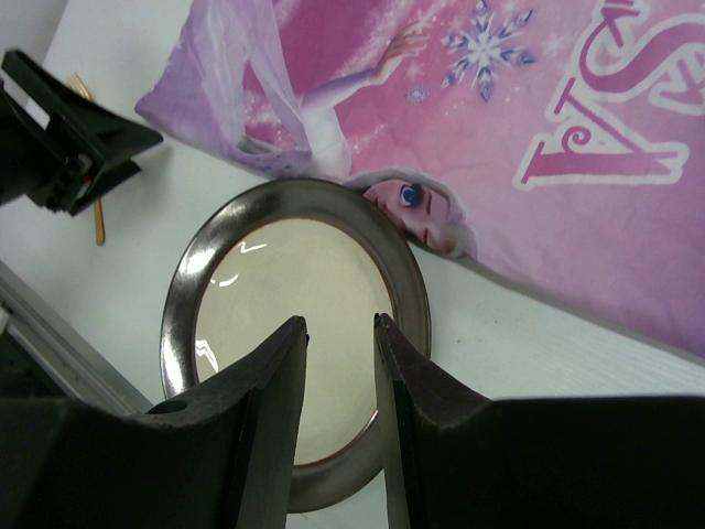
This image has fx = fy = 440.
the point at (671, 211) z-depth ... 8.6 inches.
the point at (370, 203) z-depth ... 11.1 inches.
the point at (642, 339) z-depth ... 8.8 inches.
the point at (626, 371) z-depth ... 8.9 inches.
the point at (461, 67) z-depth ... 11.1 inches.
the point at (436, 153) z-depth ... 10.9 inches.
